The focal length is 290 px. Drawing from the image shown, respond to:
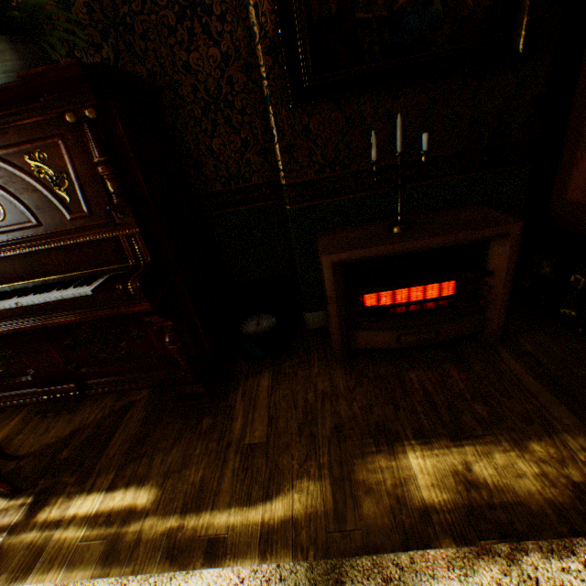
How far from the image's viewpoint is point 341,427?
176 cm

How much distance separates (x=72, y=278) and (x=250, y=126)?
1.63 metres

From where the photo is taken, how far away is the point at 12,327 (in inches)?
66.1

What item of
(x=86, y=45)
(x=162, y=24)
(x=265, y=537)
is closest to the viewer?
(x=265, y=537)

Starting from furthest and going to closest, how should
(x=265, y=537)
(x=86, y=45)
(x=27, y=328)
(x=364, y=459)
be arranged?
(x=86, y=45) > (x=27, y=328) > (x=364, y=459) > (x=265, y=537)

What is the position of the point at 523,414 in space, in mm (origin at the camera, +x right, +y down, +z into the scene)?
(1285, 677, 1635)

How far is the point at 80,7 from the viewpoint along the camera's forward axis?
75.3 inches

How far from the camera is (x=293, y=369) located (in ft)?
7.45

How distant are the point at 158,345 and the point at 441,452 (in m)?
1.97

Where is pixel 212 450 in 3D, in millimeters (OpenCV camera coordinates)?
(-486, 958, 1776)

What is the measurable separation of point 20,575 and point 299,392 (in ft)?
5.32

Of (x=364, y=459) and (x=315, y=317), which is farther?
(x=315, y=317)

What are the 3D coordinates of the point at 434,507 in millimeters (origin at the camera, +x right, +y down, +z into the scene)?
(641, 973, 1327)

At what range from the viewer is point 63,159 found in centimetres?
159

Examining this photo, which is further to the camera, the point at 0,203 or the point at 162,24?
the point at 162,24

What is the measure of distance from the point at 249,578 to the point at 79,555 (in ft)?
2.89

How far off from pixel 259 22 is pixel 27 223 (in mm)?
1783

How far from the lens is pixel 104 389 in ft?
7.78

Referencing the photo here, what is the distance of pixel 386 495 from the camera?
4.60 feet

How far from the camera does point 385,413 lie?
5.89 feet

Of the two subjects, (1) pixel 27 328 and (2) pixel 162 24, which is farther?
(2) pixel 162 24

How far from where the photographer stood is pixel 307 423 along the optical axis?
183 cm

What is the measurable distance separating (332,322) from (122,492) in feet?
5.22
